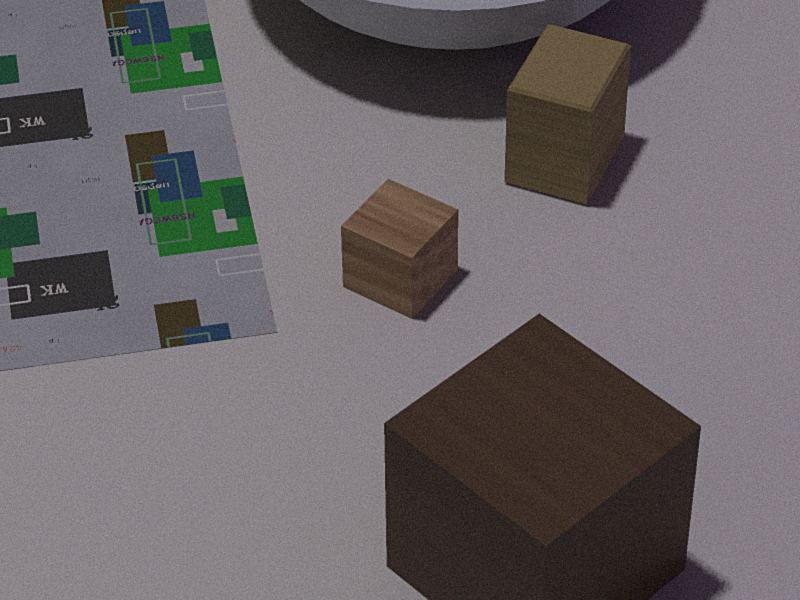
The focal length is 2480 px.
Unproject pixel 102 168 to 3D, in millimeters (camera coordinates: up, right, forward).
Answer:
(42, -95, 794)

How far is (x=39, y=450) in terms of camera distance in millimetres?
708

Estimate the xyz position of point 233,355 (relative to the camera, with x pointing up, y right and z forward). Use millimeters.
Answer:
(-16, -49, 734)

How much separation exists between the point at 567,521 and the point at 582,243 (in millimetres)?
173

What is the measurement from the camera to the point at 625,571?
0.647 meters

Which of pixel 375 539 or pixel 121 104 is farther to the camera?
pixel 121 104

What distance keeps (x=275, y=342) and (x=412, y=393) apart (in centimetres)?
4.6

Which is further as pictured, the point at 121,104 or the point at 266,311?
the point at 121,104

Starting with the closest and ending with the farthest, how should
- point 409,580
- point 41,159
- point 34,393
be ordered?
point 409,580 → point 34,393 → point 41,159

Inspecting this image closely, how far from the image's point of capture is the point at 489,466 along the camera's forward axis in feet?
2.050

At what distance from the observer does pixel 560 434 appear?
2.075 feet

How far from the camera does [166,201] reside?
30.82 inches

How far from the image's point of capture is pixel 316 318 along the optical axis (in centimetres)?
74.5

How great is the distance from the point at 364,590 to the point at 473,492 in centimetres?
6.5

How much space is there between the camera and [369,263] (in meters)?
0.740

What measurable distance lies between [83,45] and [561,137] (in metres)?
0.178

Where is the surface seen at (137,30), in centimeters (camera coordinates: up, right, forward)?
(9.2, -9.0, 84.5)

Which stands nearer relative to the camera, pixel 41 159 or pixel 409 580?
pixel 409 580

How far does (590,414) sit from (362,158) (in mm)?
187

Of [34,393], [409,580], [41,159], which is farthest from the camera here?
[41,159]

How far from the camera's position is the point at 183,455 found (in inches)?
27.79

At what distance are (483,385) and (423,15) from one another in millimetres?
178

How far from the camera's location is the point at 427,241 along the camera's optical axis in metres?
0.732
